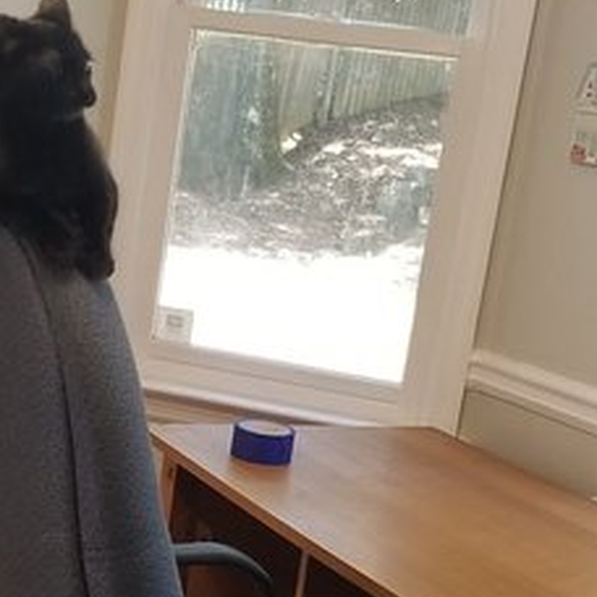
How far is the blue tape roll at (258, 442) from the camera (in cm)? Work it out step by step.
Edges: (230, 441), (294, 449)
True span ≈ 9.1 cm
Apparent span = √((294 - 230)² + (449 - 441)²) = 64 px
Focal length ≈ 1490 px
Depth = focal length × true span / apparent span = 1490 × 9.1 / 64 = 211.9 cm
